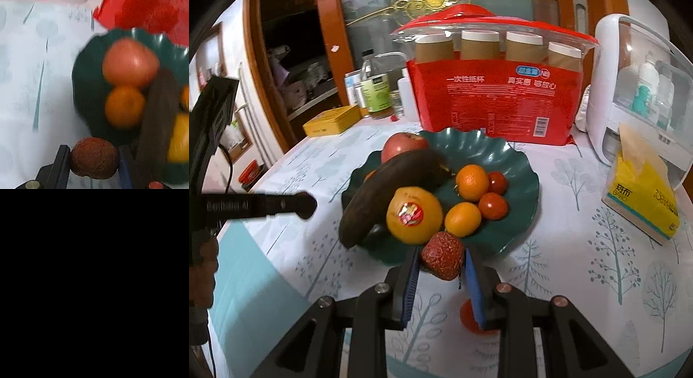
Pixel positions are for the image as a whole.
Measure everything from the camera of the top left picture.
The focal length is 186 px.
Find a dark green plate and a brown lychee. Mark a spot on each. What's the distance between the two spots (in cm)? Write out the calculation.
Dark green plate: at (83, 84), depth ≈ 21.1 cm
Brown lychee: at (92, 167), depth ≈ 11.0 cm
Offset across the image ≈ 6.2 cm
Depth offset = 21.1 - 11.0 = 10.1 cm
Straight-line distance = sqrt(offset across the image^2 + depth offset^2) = sqrt(6.2^2 + 10.1^2) = 11.9 cm
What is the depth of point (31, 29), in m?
0.27
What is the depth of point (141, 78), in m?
0.20
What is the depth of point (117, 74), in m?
0.21
